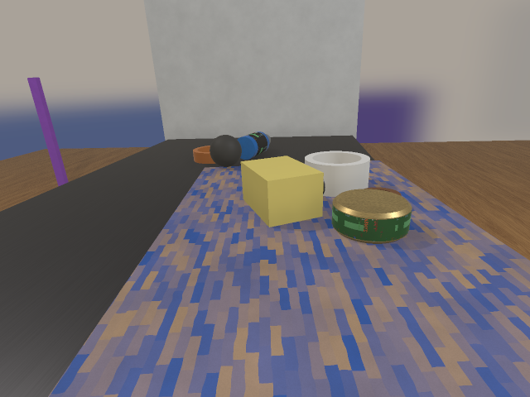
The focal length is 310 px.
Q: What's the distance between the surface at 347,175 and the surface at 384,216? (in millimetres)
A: roughly 146 millimetres
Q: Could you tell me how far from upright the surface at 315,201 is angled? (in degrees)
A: roughly 0 degrees
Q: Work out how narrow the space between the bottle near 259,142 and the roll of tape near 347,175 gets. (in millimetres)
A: roughly 198 millimetres
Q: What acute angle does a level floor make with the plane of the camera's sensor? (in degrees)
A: roughly 69 degrees
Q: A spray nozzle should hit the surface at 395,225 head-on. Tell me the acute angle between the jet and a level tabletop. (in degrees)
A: roughly 0 degrees
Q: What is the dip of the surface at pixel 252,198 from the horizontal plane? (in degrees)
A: roughly 90 degrees
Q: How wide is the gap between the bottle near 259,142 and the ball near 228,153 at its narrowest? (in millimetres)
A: roughly 35 millimetres
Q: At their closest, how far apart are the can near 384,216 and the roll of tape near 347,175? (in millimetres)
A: roughly 62 millimetres
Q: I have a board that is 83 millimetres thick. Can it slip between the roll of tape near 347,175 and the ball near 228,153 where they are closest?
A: yep
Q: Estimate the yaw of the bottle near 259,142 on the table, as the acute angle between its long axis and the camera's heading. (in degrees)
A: roughly 26 degrees
